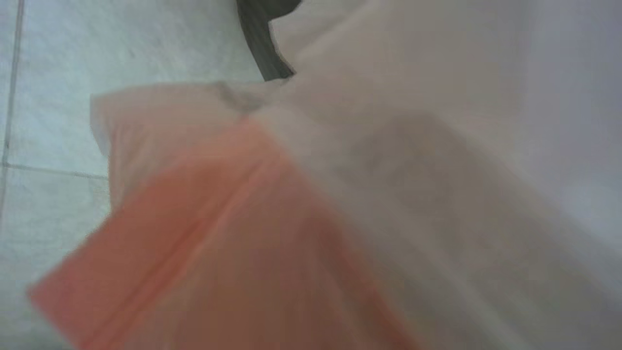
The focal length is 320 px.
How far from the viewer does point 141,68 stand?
0.292 m

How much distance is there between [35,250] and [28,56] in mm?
217

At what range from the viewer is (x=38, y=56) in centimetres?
25.5

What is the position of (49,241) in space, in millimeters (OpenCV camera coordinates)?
(-291, 71, 349)

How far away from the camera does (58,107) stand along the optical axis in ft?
0.923

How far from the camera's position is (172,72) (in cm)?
30.5

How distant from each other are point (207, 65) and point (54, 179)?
19.2cm

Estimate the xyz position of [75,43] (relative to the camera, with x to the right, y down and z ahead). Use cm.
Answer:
(-19.6, -11.2, 26.1)

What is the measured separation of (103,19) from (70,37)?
0.099 ft

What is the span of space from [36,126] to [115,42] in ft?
0.350

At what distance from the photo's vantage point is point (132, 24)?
0.270 m

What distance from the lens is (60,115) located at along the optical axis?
0.285m

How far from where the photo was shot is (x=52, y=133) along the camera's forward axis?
0.954 feet

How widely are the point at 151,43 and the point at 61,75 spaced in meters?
0.079

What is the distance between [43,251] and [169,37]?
280mm

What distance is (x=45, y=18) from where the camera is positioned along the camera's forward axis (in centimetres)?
24.4

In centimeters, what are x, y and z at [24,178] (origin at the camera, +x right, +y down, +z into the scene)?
(-27.6, 0.1, 30.3)

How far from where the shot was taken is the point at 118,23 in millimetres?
265
